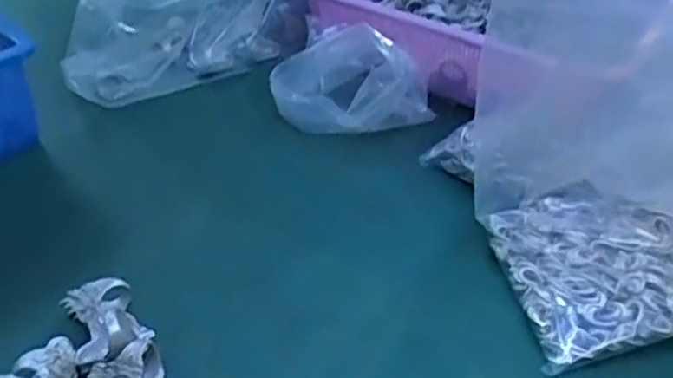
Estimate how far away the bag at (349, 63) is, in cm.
55.7
